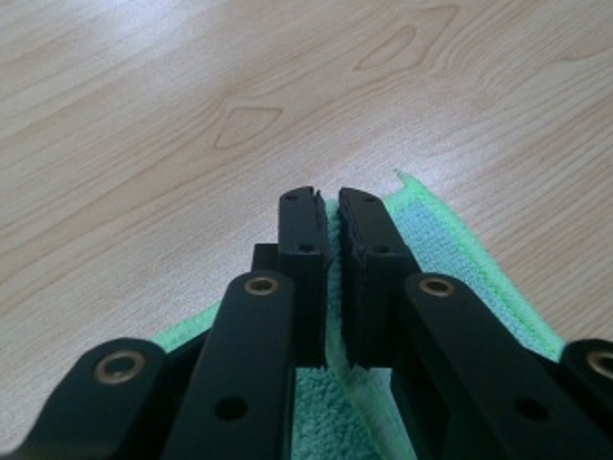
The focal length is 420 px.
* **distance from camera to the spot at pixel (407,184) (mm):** 156
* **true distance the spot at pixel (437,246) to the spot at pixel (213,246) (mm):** 76
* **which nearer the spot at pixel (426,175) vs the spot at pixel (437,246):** spot at pixel (437,246)
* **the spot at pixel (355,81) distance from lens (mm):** 175
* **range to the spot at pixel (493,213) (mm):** 156
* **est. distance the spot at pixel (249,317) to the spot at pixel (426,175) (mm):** 111
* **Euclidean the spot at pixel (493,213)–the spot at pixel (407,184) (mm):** 34
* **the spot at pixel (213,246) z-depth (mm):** 147
